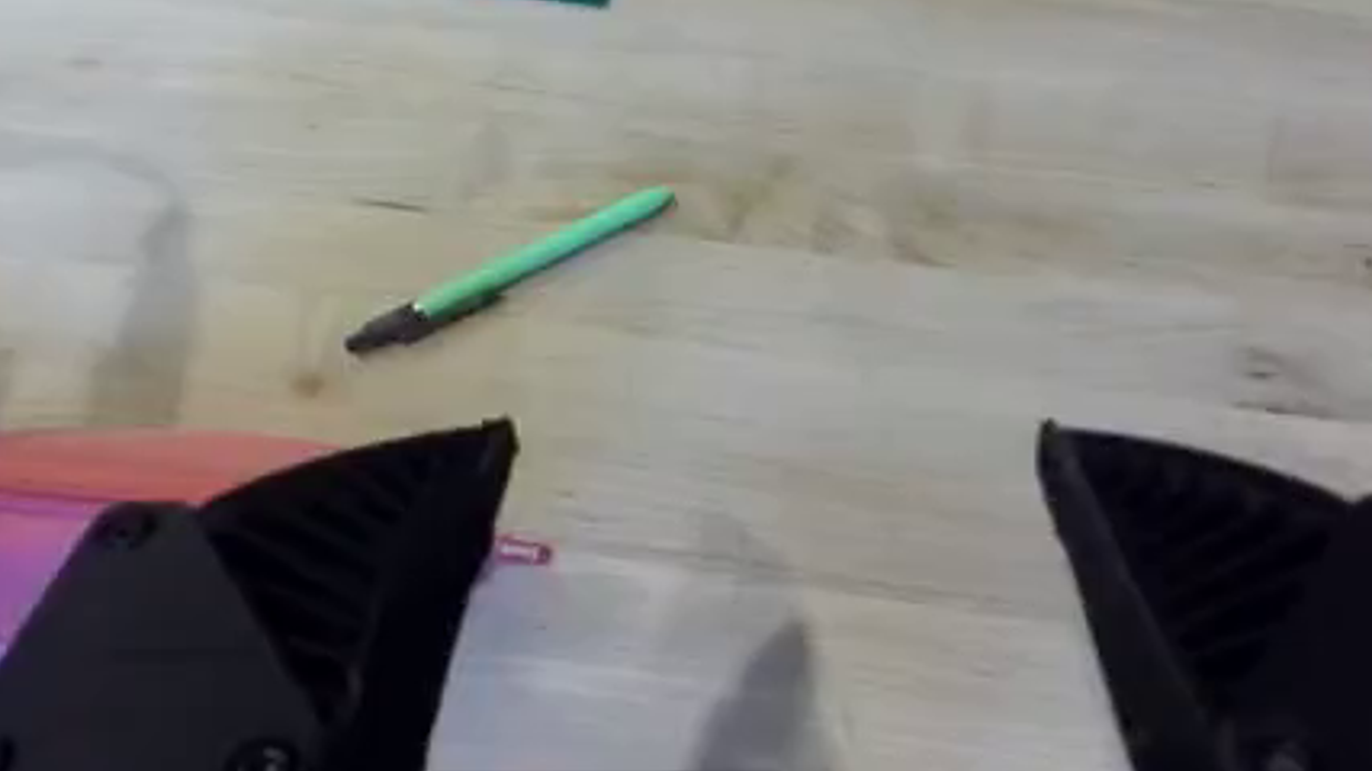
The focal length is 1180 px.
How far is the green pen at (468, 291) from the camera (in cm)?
48.4
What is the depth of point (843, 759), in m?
0.413
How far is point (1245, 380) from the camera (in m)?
0.456
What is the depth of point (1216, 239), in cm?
47.9
